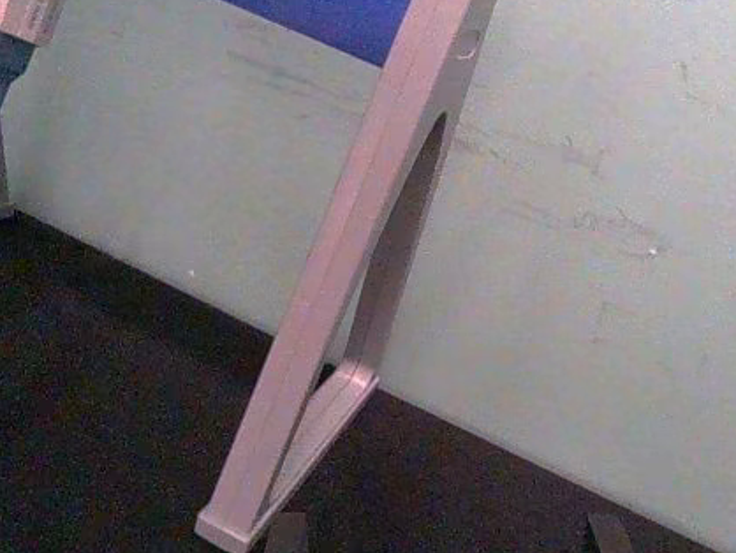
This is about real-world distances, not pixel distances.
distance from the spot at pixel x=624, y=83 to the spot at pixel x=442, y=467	22.9 centimeters
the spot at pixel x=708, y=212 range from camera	35.8 centimeters
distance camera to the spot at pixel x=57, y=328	39.7 centimeters
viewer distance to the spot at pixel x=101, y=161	47.8 centimeters
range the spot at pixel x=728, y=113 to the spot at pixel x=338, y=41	20.6 centimeters
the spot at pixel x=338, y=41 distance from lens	27.0 centimeters
